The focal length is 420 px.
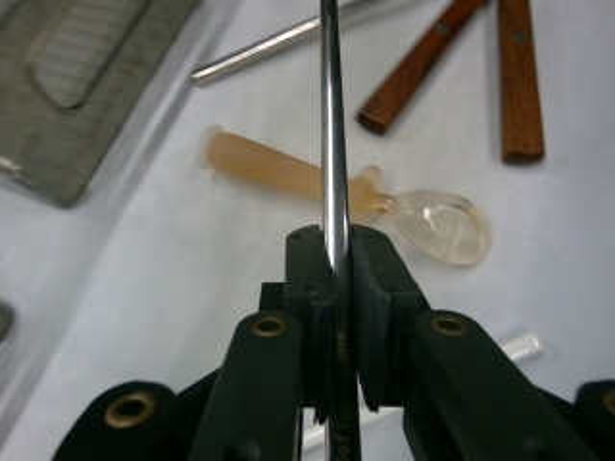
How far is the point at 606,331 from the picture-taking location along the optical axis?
0.152 m

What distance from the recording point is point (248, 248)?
0.595 ft

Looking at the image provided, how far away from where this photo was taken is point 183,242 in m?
0.186

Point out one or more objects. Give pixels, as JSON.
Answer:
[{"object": "rod", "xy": [333, 123]}]

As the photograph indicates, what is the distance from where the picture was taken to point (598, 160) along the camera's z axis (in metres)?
0.176

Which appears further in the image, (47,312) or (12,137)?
(47,312)

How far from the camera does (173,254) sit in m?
0.185

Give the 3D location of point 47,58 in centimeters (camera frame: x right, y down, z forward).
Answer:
(-10.2, -6.7, 16.0)

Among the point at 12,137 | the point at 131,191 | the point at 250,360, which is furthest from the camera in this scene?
the point at 131,191

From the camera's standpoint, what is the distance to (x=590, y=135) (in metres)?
0.180

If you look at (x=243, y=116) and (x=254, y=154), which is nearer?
(x=254, y=154)

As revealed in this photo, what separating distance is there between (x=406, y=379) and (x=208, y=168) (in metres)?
0.151

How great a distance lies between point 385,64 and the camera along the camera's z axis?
0.683ft

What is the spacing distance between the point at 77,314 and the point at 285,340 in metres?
0.150

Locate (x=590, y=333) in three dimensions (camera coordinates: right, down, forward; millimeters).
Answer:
(103, 37, 152)

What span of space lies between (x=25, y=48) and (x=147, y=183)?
7.2 centimetres

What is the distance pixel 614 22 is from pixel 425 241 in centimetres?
14.7

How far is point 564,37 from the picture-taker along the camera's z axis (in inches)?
7.87
